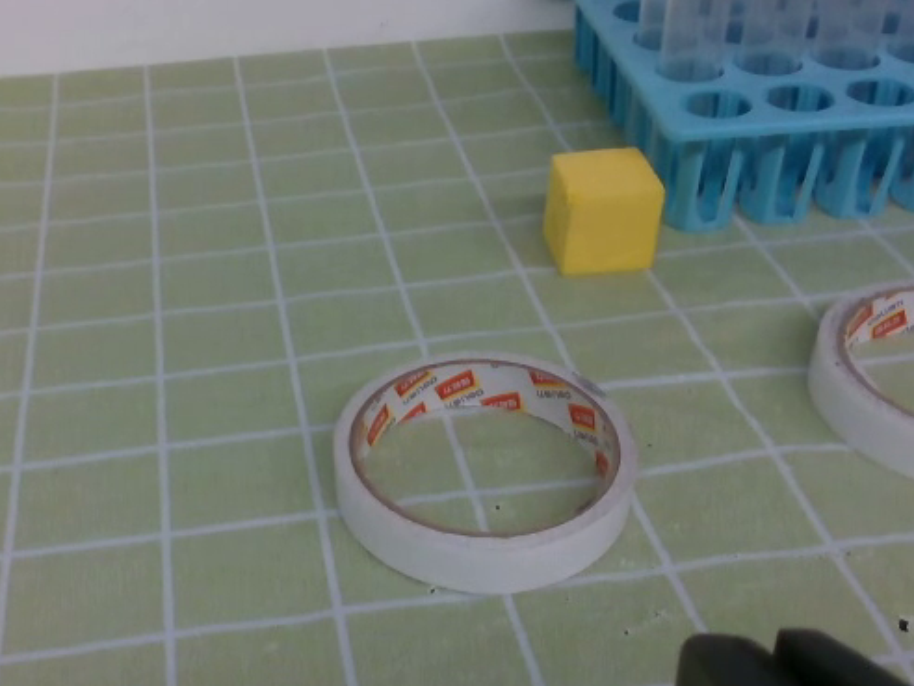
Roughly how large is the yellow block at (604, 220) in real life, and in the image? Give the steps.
True span ≈ 5.1 cm
Edges: (600, 151), (608, 270)
Span in pixels = √((608 - 600)² + (270 - 151)²) = 119 px
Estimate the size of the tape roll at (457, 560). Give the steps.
True span ≈ 9.6 cm
Edges: (337, 473), (636, 473)
Span in pixels = 636 - 337 = 299 px
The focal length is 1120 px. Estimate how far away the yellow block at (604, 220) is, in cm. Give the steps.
Distance = focal length · true span / span in pixels = 1120 · 5.1 / 119 = 48.0 cm
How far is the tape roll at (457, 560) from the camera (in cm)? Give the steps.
Distance = focal length · true span / span in pixels = 1120 · 9.6 / 299 = 36.0 cm
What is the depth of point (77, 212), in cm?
55.6
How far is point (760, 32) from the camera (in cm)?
49.4
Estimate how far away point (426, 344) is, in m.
0.460
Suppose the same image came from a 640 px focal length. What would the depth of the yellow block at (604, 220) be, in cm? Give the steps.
Distance = focal length · true span / span in pixels = 640 · 5.1 / 119 = 27.4 cm
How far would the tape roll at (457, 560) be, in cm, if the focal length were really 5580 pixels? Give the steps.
Distance = focal length · true span / span in pixels = 5580 · 9.6 / 299 = 179.2 cm
